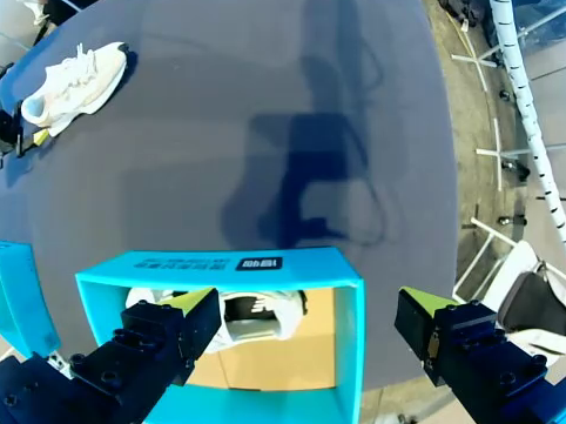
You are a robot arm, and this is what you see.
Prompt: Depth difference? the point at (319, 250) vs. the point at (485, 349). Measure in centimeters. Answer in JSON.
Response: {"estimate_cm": 30.9}

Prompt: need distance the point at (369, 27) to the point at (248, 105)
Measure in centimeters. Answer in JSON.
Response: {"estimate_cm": 26.7}

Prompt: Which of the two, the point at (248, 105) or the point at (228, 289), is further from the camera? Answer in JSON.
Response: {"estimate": "point at (248, 105)"}

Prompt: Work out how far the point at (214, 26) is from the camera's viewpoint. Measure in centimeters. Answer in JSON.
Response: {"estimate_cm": 34.7}

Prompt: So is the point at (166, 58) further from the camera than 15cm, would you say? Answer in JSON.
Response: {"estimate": true}

